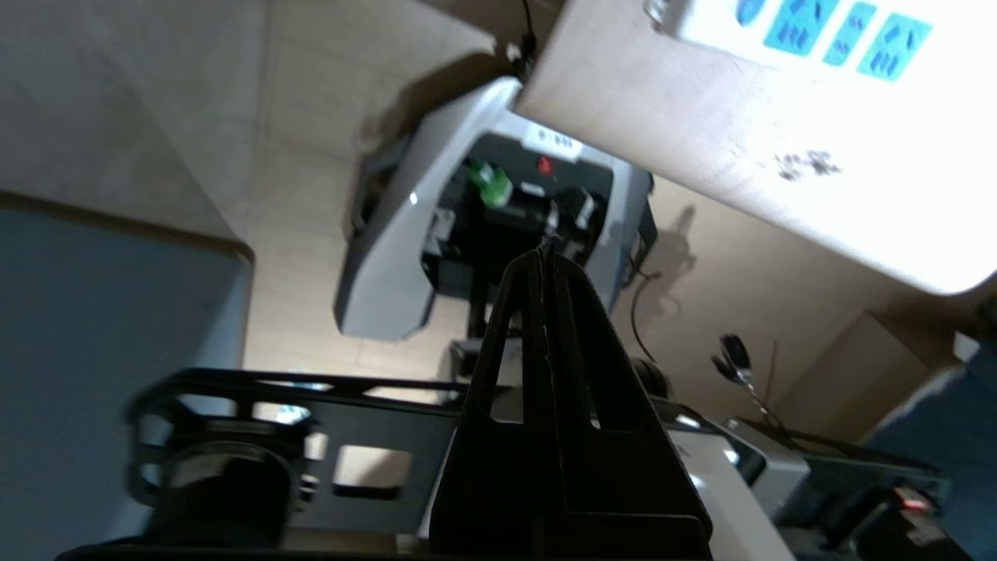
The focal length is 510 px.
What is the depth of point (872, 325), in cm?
142.7
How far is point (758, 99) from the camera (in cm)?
33.3
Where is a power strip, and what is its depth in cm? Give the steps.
Pixel: (843, 36)
Opposite edges: (685, 40), (925, 40)
Size in pixels = 925 - 685 = 240 px
True size ≈ 14.0 cm
Depth = focal length * true size / size in pixels = 510 * 14.0 / 240 = 29.8 cm
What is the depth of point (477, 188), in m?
0.939
